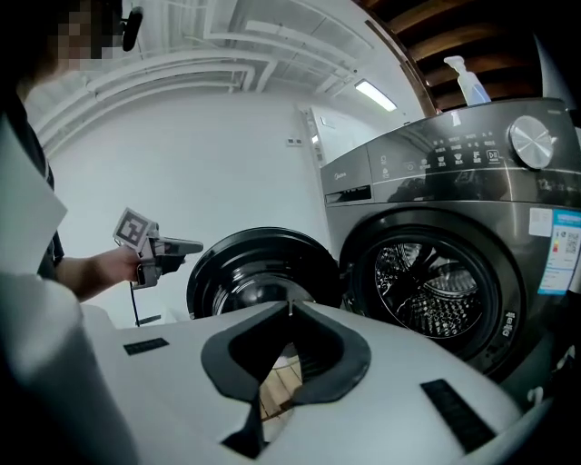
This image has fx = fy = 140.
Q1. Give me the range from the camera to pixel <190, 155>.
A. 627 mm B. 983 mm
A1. B. 983 mm

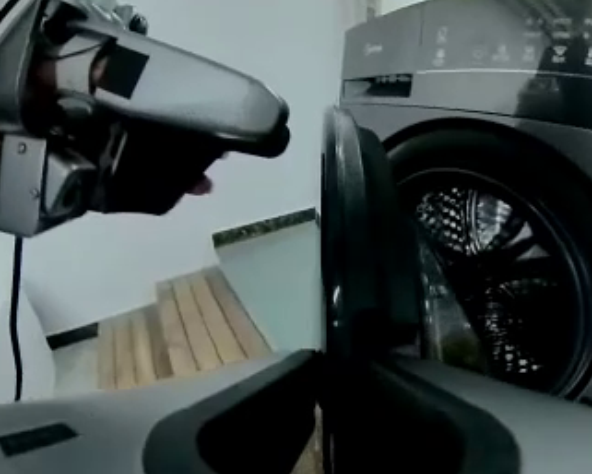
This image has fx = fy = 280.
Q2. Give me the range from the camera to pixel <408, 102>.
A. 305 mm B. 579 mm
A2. A. 305 mm

